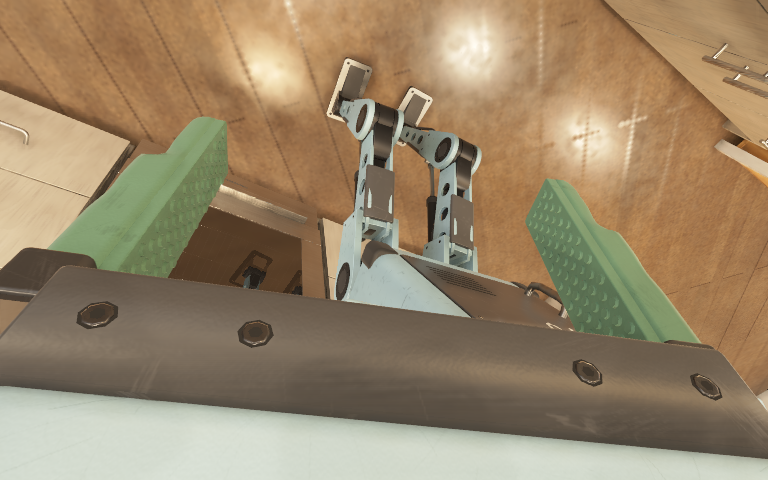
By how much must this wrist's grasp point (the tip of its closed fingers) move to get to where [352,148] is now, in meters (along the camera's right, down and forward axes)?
(-0.113, -0.301, 1.348)

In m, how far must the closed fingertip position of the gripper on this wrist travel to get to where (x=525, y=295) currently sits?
0.607

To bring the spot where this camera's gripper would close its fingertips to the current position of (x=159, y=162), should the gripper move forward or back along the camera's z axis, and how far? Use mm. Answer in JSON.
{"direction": "back", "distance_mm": 41}

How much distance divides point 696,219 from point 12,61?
2684 millimetres

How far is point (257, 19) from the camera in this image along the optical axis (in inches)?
47.57

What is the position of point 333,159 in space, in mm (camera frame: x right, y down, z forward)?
(-180, -288, 1512)

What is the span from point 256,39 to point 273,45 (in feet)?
0.162

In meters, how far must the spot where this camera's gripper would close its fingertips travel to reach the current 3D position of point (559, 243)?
0.062

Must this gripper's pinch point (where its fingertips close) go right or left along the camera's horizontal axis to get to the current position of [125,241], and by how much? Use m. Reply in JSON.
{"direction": "left", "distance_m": 0.054}

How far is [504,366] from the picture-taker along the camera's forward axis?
63mm

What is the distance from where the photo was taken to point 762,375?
3160 mm

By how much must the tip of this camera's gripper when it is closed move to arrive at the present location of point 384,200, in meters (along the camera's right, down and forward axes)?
(0.000, -0.058, 0.719)

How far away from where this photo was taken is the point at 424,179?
1.626 m

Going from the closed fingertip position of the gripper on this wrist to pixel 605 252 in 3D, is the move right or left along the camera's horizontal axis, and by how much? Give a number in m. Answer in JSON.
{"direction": "right", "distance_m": 0.060}

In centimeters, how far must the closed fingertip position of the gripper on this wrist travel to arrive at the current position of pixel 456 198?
84.1

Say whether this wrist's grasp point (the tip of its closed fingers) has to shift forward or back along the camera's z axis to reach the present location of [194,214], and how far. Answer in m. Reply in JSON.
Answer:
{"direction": "back", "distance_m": 0.033}

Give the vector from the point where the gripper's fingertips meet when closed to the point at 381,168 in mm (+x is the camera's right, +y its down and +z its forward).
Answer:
(-7, -129, 748)

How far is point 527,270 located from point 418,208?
0.698 meters

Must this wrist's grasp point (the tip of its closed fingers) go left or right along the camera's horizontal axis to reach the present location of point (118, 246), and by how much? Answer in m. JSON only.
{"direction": "left", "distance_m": 0.055}

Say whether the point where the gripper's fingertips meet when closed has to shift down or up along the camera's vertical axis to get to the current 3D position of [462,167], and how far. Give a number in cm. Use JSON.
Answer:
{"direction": "up", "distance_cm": 15.2}
